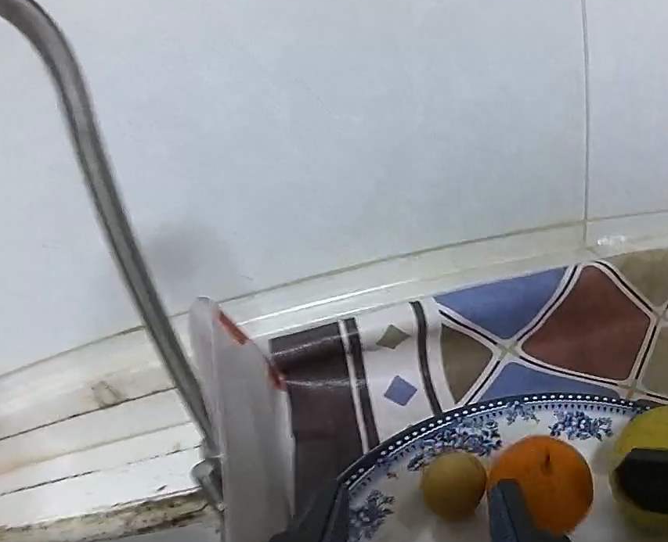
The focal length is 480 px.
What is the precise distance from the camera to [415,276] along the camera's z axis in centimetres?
26.3

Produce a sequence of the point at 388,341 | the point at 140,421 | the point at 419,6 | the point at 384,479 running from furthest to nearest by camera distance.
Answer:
the point at 140,421
the point at 388,341
the point at 419,6
the point at 384,479

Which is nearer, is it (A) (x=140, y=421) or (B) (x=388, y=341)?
(B) (x=388, y=341)

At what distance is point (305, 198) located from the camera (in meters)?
0.245

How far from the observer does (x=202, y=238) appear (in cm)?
24.7

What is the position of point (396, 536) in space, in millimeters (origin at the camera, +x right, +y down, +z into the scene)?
(22, 102, 165)

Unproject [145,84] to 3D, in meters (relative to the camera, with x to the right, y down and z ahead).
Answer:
(-0.093, -0.093, 0.210)

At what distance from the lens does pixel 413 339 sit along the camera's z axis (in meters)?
0.247

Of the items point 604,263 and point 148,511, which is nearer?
point 148,511

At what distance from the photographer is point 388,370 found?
0.834ft

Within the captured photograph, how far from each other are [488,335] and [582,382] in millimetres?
57

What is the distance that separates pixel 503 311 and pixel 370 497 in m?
0.123

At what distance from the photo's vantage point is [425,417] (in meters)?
0.230

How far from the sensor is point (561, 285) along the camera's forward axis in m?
0.243

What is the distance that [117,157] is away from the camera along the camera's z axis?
0.223m

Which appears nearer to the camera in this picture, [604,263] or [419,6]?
[419,6]

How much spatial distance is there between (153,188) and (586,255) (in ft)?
0.796

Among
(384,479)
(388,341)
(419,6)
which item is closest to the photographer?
(384,479)

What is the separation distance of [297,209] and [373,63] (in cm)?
8.3

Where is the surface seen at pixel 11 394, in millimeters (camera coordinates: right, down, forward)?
(-219, 66, 261)

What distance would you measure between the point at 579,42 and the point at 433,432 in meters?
0.220

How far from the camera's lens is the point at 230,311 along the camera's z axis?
26.2cm

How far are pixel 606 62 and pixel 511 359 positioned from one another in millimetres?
183
